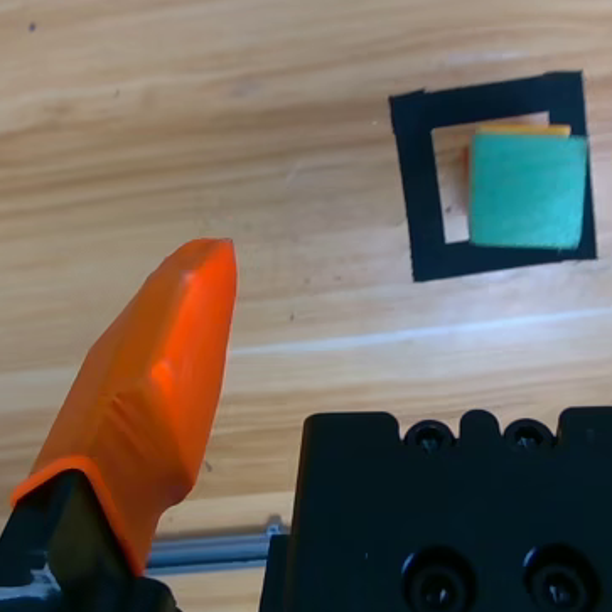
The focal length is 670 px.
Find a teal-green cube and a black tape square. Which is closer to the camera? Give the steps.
Teal-green cube: pixel (526, 177), depth ~ 27.7 cm
Black tape square: pixel (553, 93), depth ~ 35.0 cm
Comparison: 27.7 < 35.0
Closer: teal-green cube
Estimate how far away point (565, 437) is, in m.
0.078
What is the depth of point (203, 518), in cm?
40.1
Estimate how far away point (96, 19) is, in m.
0.357
